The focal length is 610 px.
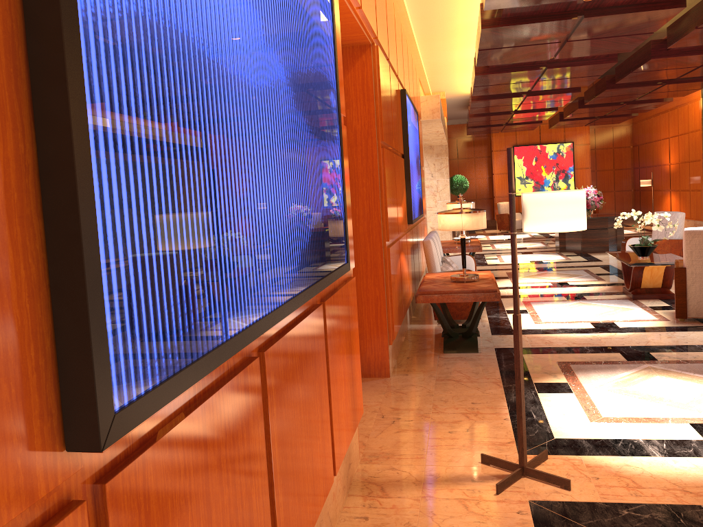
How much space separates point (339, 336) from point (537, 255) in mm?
10731

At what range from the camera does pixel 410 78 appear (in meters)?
8.20

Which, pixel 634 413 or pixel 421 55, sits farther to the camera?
pixel 421 55

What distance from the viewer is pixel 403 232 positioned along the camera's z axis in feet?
20.7

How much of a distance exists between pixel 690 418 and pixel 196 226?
361cm

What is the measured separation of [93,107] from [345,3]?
3.07m

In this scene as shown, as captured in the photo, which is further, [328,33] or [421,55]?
[421,55]

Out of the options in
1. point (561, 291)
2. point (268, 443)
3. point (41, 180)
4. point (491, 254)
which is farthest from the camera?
point (491, 254)

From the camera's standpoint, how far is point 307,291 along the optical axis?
2016 millimetres

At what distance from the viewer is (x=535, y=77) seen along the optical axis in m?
10.3

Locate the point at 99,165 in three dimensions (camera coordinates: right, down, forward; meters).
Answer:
(-0.37, -0.11, 0.89)

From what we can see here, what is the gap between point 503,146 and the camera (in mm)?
21023

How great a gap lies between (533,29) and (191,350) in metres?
6.91

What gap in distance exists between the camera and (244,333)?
1.43 meters

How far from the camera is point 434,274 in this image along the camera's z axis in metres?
6.33

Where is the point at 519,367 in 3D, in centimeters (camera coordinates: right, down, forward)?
(84, 64, 304)

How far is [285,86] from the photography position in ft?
6.25

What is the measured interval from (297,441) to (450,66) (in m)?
12.4

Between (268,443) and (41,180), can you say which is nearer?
(41,180)

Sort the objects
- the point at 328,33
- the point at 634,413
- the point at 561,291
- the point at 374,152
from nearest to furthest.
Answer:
the point at 328,33 < the point at 634,413 < the point at 374,152 < the point at 561,291

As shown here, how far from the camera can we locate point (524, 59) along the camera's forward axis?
8.73 m

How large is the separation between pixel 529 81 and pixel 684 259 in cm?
544

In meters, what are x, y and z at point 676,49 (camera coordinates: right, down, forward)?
(4.90, -2.85, 9.16)
